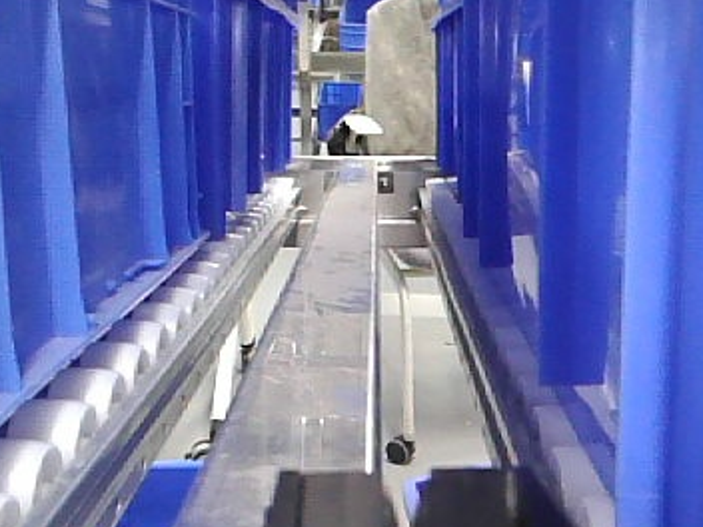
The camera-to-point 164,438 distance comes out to 432 mm.
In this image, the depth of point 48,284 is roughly 355 mm.
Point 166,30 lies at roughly 514 mm from the camera.
